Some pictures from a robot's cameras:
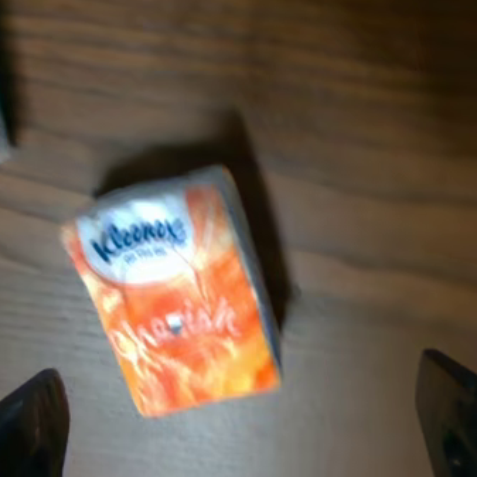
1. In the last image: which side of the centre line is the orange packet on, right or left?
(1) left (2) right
(1) left
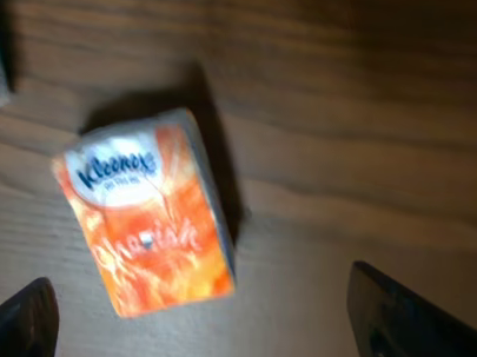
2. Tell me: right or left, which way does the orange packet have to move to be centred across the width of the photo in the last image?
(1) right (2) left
(1) right
